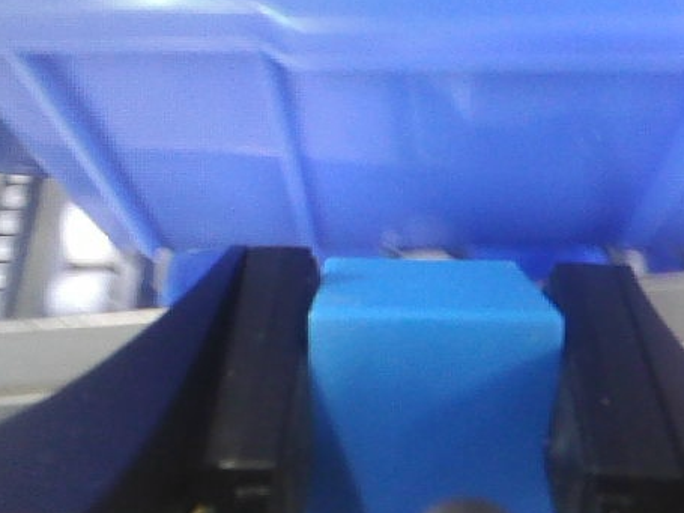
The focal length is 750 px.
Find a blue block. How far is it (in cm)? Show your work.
Pixel: (435, 355)
Edges: (435, 502), (437, 262)
Apparent size = √((437 - 435)² + (502 - 262)²) = 240 px
Real size ≈ 3.4 cm
Depth = focal length · real size / apparent size = 750 · 3.4 / 240 = 10.6 cm
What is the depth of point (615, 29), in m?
0.201
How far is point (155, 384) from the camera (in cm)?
7.7
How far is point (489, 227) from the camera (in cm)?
31.6
